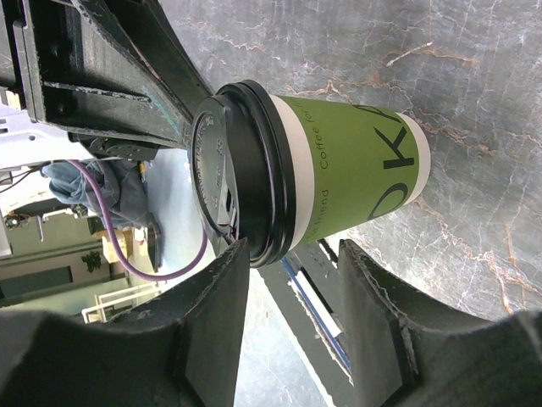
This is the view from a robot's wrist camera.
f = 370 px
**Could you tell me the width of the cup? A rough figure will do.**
roughly 7 cm

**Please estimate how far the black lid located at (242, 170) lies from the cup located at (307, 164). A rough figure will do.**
Estimated: 3 cm.

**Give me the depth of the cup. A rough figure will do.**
I'd say 15 cm.

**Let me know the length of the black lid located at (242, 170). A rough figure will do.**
It measures roughly 8 cm.

